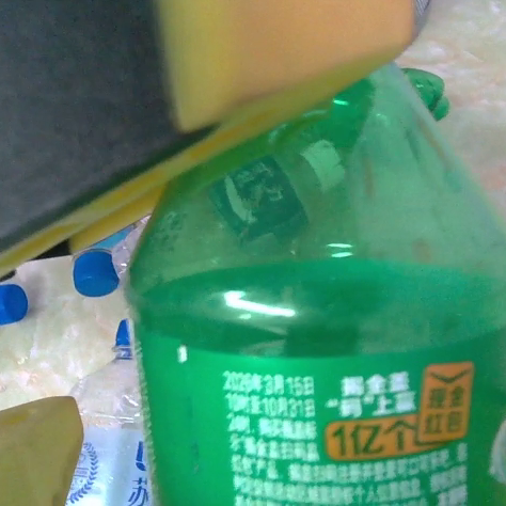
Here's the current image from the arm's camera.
1. With equal real widths, which would appear wider in the image: the green bottle at (391, 361) or the blue-lettered bottle at (111, 474)?
the green bottle
2. To shove the green bottle at (391, 361) toward the middle of the image, which side of it do you press on, left or right?
right
3. Making a collage where they overlap and the real depth order is kept, which of the blue-lettered bottle at (111, 474) or the green bottle at (391, 361) goes in front?
the green bottle
4. In the camera view, does sliding the green bottle at (391, 361) away from the blue-lettered bottle at (111, 474) mean moving it right or left?
right
